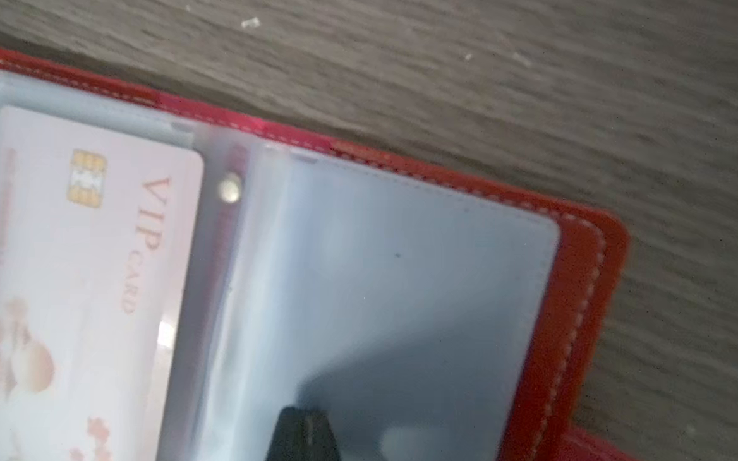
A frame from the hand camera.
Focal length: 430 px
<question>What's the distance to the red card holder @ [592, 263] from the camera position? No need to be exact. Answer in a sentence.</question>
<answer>The estimated depth of the red card holder @ [592, 263] from the camera is 9 cm.</answer>
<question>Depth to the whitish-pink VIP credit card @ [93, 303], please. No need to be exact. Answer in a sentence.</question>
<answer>The range from the camera to the whitish-pink VIP credit card @ [93, 303] is 9 cm.</answer>
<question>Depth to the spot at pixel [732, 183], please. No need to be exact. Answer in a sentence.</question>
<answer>Judging by eye, the spot at pixel [732, 183] is 9 cm from the camera.</answer>
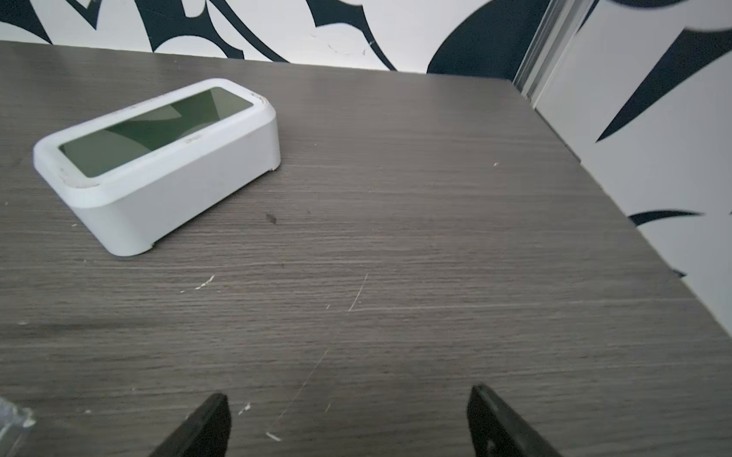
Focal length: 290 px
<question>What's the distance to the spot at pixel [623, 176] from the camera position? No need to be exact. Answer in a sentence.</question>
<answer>The estimated depth of the spot at pixel [623, 176] from the camera is 32 cm.</answer>
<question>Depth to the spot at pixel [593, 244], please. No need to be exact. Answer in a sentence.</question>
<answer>The range from the camera to the spot at pixel [593, 244] is 24 cm.</answer>
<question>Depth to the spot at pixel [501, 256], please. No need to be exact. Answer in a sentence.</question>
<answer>Judging by eye, the spot at pixel [501, 256] is 22 cm from the camera.</answer>
